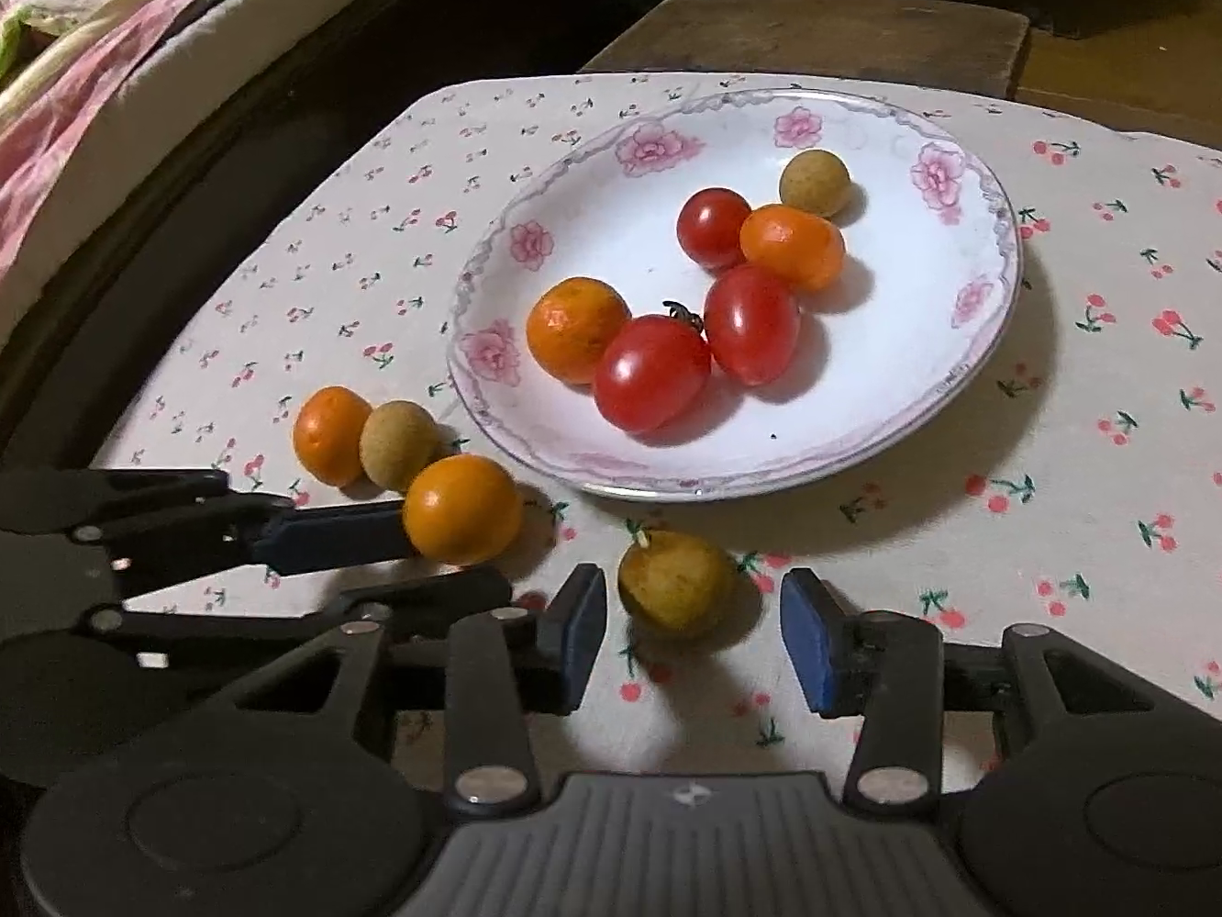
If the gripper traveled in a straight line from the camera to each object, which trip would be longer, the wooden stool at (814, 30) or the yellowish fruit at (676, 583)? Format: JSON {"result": "the wooden stool"}
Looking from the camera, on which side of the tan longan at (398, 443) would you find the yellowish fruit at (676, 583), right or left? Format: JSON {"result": "right"}
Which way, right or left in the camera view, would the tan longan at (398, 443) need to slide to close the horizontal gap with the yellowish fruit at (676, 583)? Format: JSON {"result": "right"}
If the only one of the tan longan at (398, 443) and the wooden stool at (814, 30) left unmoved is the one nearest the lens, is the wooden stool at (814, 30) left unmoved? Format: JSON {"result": "no"}
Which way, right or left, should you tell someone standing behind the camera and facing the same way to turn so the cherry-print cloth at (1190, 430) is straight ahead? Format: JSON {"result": "right"}
